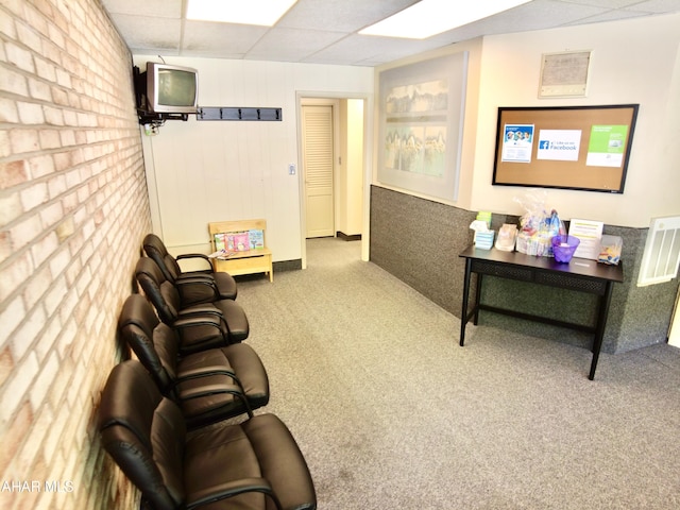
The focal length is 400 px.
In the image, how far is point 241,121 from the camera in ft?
14.7

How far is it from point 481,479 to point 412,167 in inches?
118

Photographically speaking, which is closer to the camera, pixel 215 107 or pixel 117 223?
pixel 117 223

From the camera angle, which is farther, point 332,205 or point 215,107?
point 332,205

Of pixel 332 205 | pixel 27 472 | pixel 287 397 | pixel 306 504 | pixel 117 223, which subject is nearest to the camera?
pixel 27 472

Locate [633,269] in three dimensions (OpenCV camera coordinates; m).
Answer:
(2.13, 0.10, 2.93)

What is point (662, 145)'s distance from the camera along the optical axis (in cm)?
272

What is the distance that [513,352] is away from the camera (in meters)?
3.19

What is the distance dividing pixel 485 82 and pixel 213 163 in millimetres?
2895

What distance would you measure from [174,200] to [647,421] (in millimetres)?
4486

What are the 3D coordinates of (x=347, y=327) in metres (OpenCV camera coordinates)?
(0.07, 0.66, 3.63)

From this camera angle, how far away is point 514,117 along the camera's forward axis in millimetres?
3172

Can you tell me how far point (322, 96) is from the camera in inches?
186

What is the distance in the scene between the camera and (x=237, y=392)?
71.6 inches

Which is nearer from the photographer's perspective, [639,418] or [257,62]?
[639,418]

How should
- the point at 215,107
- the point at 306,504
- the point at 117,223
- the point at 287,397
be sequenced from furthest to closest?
1. the point at 215,107
2. the point at 287,397
3. the point at 117,223
4. the point at 306,504

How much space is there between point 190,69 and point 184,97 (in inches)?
9.9

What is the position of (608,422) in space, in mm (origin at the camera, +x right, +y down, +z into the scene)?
(1608, 1003, 2416)

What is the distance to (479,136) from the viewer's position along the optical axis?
132 inches

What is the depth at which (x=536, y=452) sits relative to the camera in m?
2.20

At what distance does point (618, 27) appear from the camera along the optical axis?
2.67 m

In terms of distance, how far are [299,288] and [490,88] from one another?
2734 millimetres

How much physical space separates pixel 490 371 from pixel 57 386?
269cm
